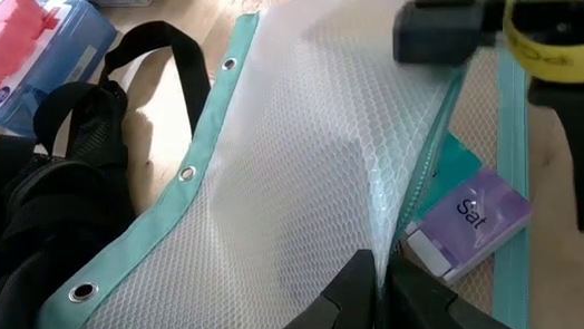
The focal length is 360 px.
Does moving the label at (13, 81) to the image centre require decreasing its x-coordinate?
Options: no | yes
no
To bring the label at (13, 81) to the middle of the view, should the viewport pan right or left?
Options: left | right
left
